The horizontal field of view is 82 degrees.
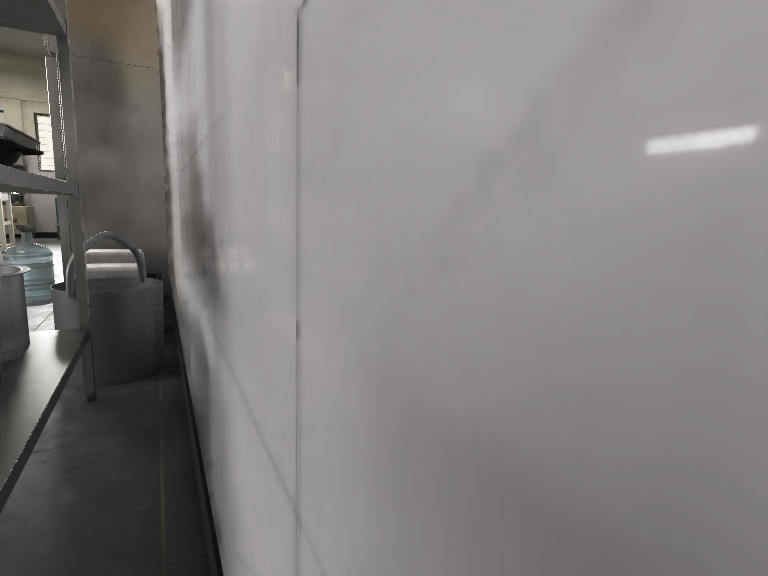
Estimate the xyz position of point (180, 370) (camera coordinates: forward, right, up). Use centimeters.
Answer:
(195.3, -89.5, -36.3)

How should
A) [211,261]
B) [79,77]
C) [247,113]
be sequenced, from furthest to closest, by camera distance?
1. [79,77]
2. [211,261]
3. [247,113]

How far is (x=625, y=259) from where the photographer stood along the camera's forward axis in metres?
0.077

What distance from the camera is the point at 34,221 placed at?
8677 mm

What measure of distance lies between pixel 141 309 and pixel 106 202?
1.261 metres

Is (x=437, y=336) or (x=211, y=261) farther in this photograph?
(x=211, y=261)

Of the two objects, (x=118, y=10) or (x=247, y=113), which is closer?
(x=247, y=113)

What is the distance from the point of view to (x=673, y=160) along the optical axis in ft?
0.228

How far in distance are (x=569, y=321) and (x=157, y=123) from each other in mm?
3151

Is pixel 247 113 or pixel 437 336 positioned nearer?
pixel 437 336

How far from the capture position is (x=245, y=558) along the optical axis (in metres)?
0.500

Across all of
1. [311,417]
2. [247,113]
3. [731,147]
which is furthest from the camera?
[247,113]

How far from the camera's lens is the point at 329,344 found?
8.54 inches

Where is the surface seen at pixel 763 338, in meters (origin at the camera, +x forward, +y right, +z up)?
(0.060, 0.051, -0.007)

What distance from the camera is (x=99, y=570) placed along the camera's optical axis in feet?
2.859

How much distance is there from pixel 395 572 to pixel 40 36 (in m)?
10.075

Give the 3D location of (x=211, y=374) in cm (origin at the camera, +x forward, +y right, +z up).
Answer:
(76.7, -29.8, -14.9)

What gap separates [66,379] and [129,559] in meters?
0.525

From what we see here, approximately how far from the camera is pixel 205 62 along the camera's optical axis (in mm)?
643

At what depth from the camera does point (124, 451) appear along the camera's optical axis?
4.250 feet

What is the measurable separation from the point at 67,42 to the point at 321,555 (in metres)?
1.789

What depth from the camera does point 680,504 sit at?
7.1 cm

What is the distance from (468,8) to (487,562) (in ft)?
0.465
